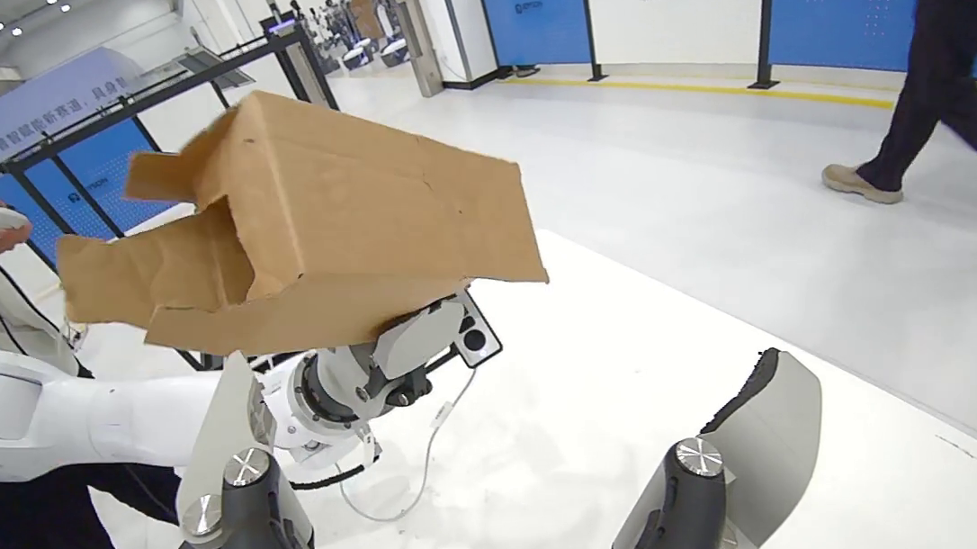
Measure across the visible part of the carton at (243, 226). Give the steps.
True span ≈ 21.8 cm
Edges: (58, 254), (521, 185)
Span in pixels = sqrt((521 - 58)^2 + (254 - 185)^2) = 468 px
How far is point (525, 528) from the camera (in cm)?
40.0
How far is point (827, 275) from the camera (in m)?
1.31
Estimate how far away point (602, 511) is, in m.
0.39
